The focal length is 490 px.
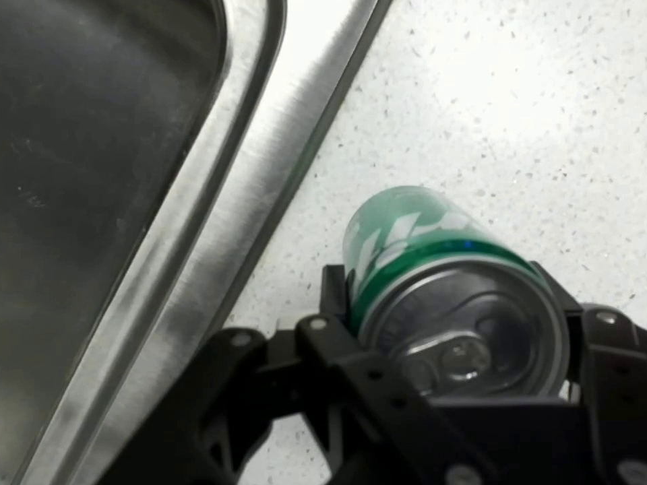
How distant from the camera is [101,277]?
36.0 centimetres

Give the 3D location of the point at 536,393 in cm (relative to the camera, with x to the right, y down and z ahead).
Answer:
(5.8, 4.1, 13.3)

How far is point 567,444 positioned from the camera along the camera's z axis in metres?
0.09

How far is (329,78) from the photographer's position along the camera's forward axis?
8.27 inches

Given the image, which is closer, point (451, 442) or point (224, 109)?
point (451, 442)

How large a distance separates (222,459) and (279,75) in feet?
0.52

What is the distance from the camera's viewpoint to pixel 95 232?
0.35m

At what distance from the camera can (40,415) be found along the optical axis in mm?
379

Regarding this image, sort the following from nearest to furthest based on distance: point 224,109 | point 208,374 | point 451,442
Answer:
point 451,442, point 208,374, point 224,109

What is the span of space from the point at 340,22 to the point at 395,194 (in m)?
0.07

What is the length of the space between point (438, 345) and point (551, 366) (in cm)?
3.2

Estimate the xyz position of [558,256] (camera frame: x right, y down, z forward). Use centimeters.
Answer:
(12.1, 0.7, 25.0)

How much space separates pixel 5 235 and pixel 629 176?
395mm

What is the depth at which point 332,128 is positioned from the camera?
0.758 ft

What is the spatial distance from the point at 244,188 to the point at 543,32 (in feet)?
0.51

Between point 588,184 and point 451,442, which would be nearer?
point 451,442

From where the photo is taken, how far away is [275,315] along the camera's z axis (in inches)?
9.93

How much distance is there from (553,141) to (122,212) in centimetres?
27.7

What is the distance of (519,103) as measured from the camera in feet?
0.76

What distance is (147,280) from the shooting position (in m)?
0.22

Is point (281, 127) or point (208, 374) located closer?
point (208, 374)

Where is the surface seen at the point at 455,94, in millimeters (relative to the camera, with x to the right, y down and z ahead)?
(62, -70, 231)

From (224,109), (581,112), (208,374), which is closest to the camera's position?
(208,374)
